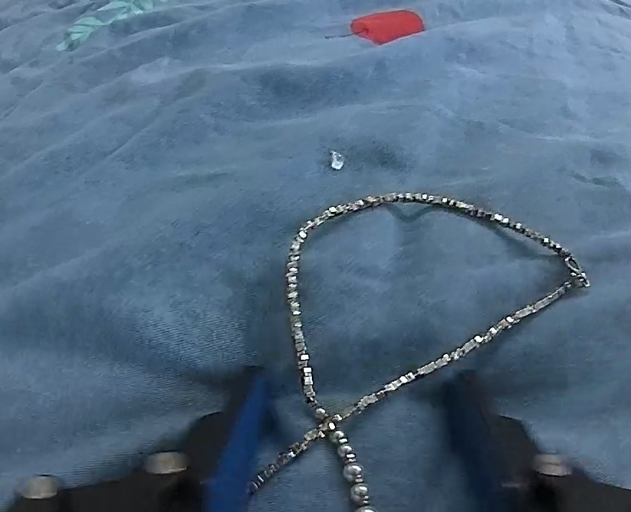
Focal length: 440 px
> please estimate depth for the surface at (x=118, y=341)
Report lengths in millimetres. A rough figure will do.
approximately 113 mm
> Please tell me the depth of the surface at (x=282, y=434) as seen from the camera. Report lengths in millimetres. A rough figure will do.
approximately 101 mm
> How far off is the surface at (x=463, y=219) from whoever took this picture? Report lengths in millimetres. A rough figure will do.
approximately 139 mm
> how far away is the surface at (x=346, y=346) from the camera in this shot
Report lengths in millimetres. A rough figure will do.
approximately 114 mm
> The surface at (x=90, y=259) is it farther from camera than the surface at (x=77, y=61)? Write 1 for yes and 0 for no.
0
> How far into the scene is the surface at (x=10, y=365), counting from the camera? Report lengths in millimetres. A rough figure will do.
approximately 107 mm
> What's the length of the vector from the surface at (x=282, y=434) to the surface at (x=118, y=341)? Report lengths in millimetres. A rough figure will do.
approximately 52 mm
